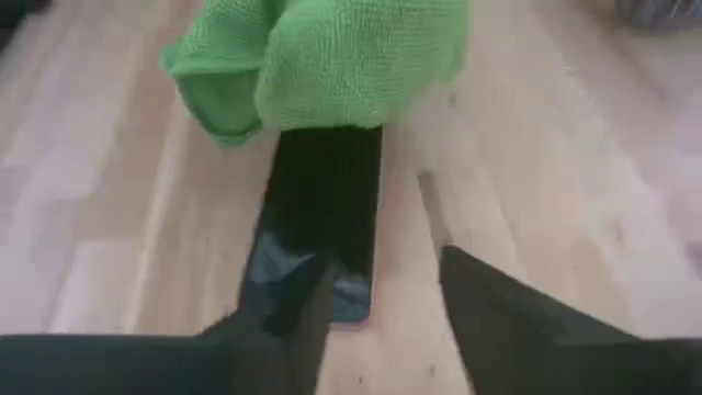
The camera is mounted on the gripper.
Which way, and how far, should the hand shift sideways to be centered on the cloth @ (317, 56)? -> 23 millimeters left
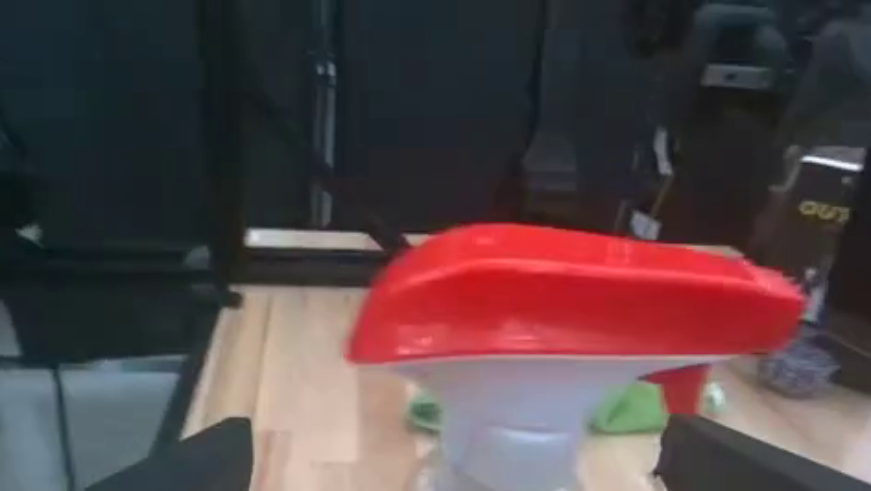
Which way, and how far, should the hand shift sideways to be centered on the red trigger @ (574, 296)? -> 23 millimeters right
